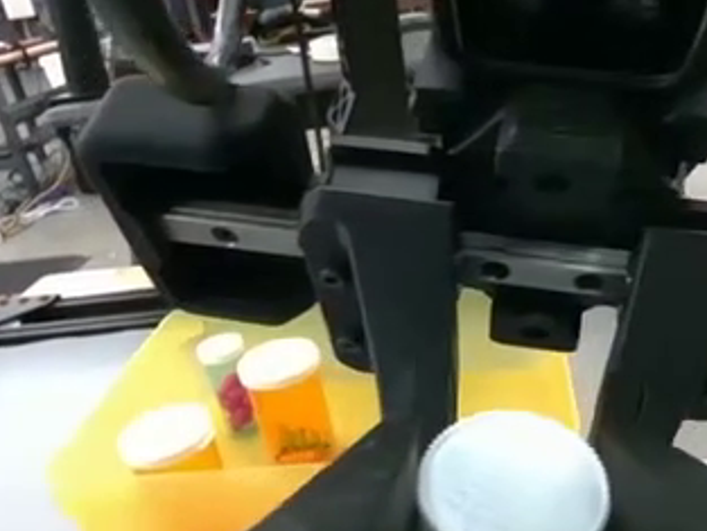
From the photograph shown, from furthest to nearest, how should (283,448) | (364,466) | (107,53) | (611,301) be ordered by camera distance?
(107,53) > (283,448) > (611,301) > (364,466)

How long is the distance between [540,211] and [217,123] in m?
0.064

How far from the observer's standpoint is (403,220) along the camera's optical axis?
0.422 feet

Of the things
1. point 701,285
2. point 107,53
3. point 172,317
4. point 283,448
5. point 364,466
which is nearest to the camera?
point 364,466

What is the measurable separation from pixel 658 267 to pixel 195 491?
0.266 meters

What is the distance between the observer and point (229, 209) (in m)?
0.161

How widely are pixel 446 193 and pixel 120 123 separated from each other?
2.52 inches

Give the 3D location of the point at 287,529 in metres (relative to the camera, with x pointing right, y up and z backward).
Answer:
(-0.006, -0.025, -0.069)

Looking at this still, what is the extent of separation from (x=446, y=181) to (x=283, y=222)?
36mm

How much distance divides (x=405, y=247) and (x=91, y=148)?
0.216 ft

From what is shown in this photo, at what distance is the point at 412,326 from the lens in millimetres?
130

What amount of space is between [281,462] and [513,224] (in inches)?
12.20

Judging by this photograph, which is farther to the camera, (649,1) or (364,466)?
(649,1)

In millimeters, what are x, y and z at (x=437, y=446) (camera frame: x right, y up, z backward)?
(11, -24, -95)

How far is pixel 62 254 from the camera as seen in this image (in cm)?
343.9

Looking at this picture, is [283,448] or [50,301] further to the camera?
[50,301]

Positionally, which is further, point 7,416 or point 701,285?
point 7,416

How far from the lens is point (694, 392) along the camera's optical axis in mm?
118

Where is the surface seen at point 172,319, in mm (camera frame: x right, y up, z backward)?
(-113, -36, -484)

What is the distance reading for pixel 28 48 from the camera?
440.8cm

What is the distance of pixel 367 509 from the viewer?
0.240 ft

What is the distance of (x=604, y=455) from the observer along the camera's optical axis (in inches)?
3.77

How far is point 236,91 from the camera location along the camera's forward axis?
5.85 inches
